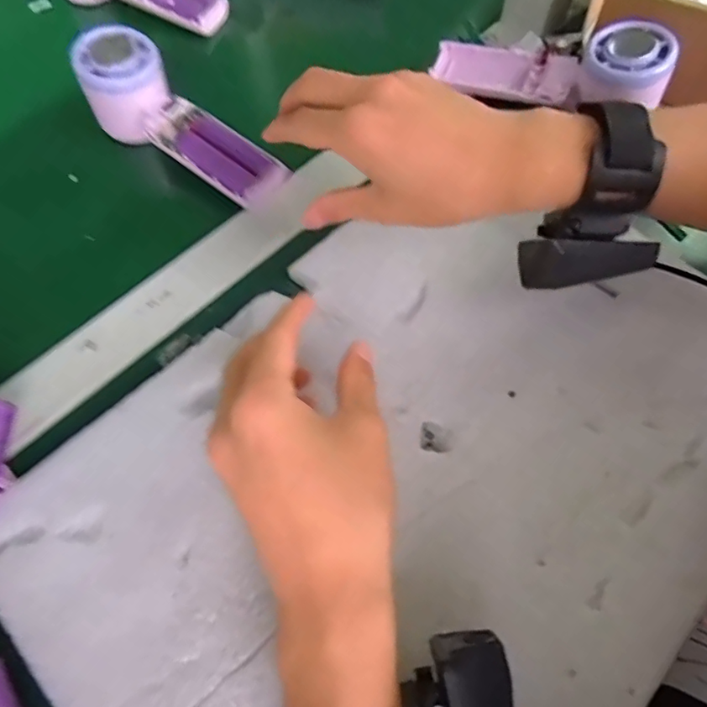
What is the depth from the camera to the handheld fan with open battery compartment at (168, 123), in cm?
36.7
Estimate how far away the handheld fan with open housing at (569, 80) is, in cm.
37.5
